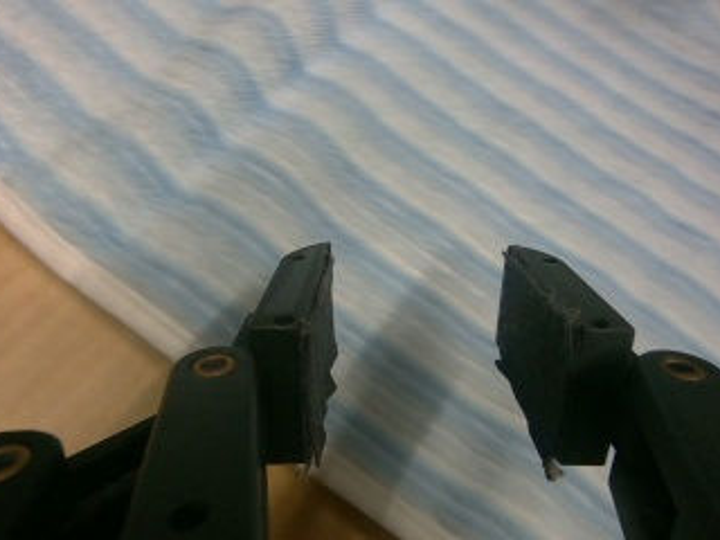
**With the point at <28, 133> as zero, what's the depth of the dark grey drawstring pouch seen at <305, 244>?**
No dark grey drawstring pouch in this image.

**Straight-line distance, the striped towel seen at <525, 145> to the point at <75, 408>?**
150mm.

**Can you tell how far the point at <50, 372> is from the camera?**
113mm.

